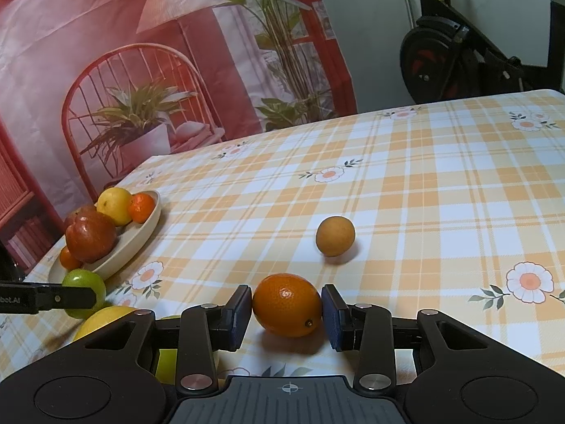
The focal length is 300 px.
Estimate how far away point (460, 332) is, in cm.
7.4
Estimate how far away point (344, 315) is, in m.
0.105
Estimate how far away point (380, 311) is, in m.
0.094
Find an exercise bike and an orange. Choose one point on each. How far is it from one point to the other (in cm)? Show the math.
Exercise bike: pixel (476, 54), depth ≈ 89.5 cm
Orange: pixel (287, 310), depth ≈ 13.5 cm
Gap in the image plane ≈ 102.7 cm
Depth gap = 89.5 - 13.5 = 76.0 cm
Distance = √(gap in the image plane² + depth gap²) = √(102.7² + 76.0²) = 127.8 cm
